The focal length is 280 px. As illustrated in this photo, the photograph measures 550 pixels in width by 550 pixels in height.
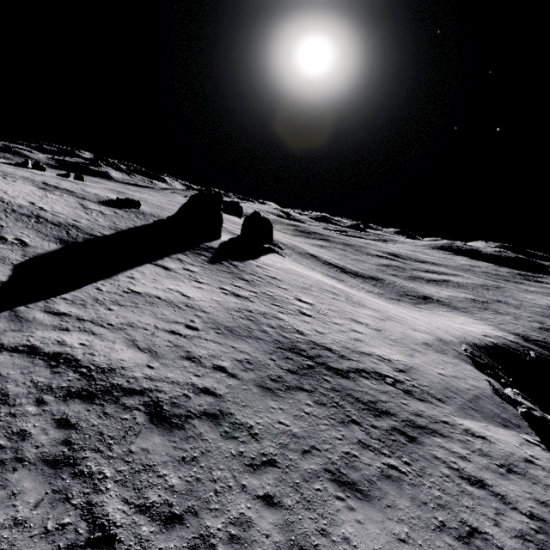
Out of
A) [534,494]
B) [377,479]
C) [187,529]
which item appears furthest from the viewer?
[534,494]

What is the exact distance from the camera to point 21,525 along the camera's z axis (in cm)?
527

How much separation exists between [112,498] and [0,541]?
1760 millimetres

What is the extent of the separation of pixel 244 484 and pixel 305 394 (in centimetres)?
459

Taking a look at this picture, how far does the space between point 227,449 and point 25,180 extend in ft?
142

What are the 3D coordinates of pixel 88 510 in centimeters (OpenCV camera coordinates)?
(-389, 493, 575)

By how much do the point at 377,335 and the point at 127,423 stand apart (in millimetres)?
16893

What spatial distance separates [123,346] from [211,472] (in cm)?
637

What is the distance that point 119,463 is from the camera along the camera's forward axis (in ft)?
22.3

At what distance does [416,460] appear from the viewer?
31.2 feet

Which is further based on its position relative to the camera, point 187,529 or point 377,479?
point 377,479

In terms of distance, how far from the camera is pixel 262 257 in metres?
38.3

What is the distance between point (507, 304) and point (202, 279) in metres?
92.5

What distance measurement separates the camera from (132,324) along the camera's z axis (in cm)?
1285

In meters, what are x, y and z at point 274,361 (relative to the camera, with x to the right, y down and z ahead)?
(-0.02, 4.08, 12.98)

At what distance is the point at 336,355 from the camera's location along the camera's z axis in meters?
15.2

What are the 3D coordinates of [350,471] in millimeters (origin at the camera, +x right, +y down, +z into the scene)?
(2299, 6003, 8406)

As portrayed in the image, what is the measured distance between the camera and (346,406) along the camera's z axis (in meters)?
11.3

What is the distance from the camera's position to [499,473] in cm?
987

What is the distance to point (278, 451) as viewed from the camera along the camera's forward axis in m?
8.38

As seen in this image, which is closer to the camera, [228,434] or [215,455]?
[215,455]

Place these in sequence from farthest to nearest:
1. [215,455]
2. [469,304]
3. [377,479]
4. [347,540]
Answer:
[469,304], [377,479], [215,455], [347,540]

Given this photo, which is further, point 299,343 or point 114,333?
point 299,343
